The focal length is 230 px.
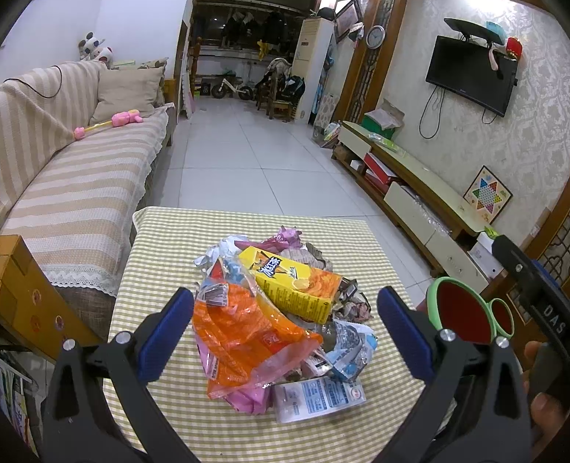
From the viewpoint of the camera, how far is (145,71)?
100.2 cm

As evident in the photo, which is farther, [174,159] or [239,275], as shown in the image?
[174,159]

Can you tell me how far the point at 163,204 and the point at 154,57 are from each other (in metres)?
1.262

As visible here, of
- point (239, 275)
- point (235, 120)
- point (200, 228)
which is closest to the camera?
point (239, 275)

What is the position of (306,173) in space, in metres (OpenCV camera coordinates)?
(0.168, -0.456, 1.727)

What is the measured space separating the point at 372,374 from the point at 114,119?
4.881 ft

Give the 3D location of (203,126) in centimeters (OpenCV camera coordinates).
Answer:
(-88.8, -112.8, 213.9)

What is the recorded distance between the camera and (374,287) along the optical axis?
403 millimetres

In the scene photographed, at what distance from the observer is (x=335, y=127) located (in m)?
2.194

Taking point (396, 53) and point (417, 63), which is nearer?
point (417, 63)

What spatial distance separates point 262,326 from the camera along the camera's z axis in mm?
163

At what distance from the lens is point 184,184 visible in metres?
1.285

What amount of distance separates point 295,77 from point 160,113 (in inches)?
84.14

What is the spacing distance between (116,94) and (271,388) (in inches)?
63.52

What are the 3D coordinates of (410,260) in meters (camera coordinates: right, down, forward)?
(0.754, 0.178, 1.201)

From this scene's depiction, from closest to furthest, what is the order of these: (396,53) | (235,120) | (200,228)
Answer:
(200,228)
(396,53)
(235,120)

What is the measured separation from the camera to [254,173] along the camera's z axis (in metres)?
1.550

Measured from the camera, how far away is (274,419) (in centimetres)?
20.5

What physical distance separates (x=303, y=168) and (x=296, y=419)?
5.807 ft

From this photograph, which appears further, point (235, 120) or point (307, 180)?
point (235, 120)

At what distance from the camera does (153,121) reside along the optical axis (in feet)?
3.389

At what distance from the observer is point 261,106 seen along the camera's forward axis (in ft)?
10.381

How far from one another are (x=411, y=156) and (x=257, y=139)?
144.5cm
